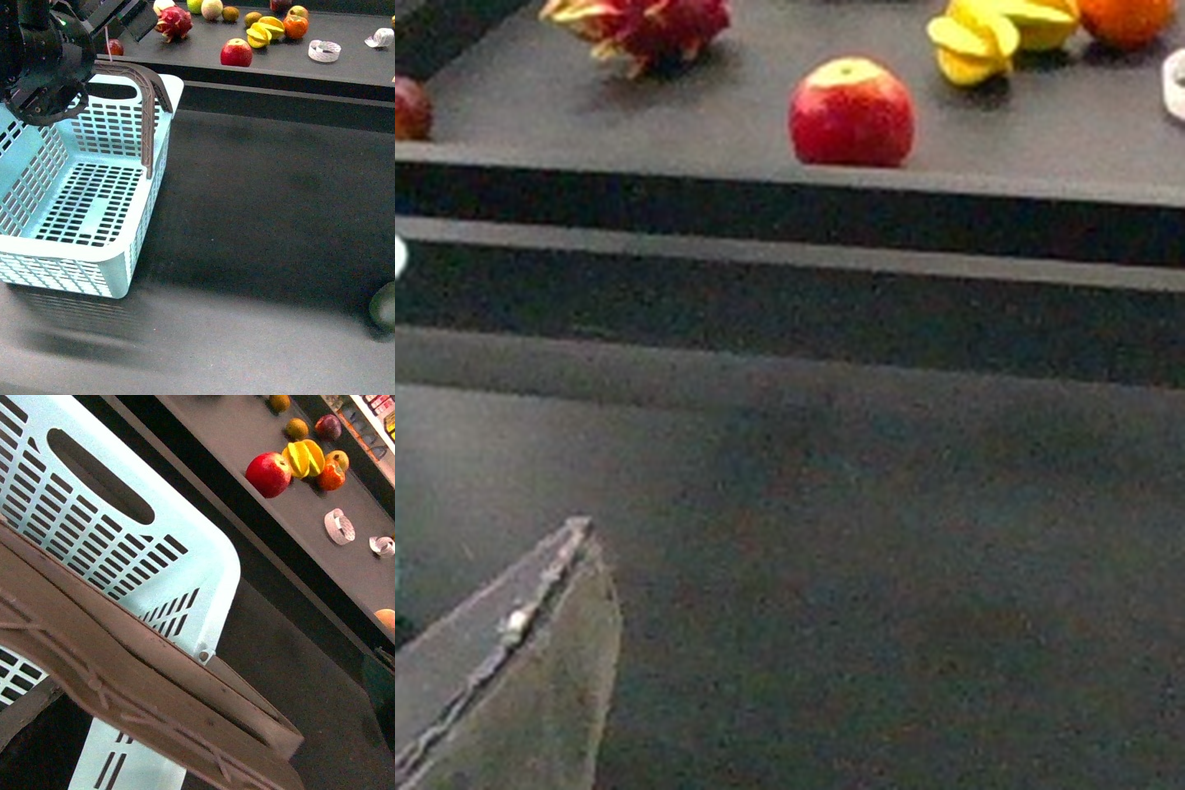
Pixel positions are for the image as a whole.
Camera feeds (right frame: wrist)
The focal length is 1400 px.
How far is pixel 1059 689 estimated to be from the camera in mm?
649

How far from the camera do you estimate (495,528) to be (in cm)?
79.5

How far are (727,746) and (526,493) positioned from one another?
0.728 feet

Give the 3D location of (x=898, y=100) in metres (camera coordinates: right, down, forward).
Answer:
(0.083, -0.226, 1.060)

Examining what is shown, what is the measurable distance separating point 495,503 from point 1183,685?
38.6 cm

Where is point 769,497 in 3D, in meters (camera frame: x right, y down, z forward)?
(-0.009, 0.054, 0.784)

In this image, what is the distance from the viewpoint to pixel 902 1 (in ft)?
4.472

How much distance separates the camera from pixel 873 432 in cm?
81.5

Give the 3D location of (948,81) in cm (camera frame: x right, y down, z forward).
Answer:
(13.6, -27.2, 119.9)

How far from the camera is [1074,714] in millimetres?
637

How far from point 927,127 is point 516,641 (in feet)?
3.533

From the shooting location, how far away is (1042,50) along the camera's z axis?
1.236 m

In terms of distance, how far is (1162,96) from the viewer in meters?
1.143

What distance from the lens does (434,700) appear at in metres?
0.085

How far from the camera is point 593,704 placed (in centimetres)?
10.3
